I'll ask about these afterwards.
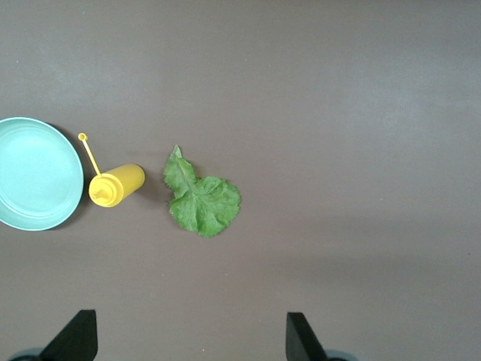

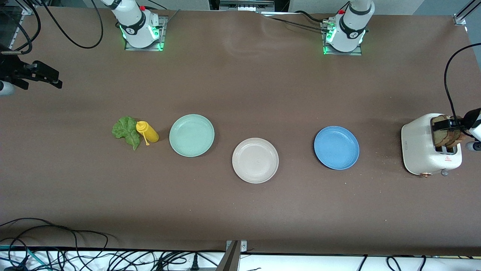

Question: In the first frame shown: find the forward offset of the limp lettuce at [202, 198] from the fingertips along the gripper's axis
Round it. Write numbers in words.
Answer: forty-one centimetres

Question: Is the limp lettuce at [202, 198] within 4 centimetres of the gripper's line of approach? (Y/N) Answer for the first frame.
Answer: Y

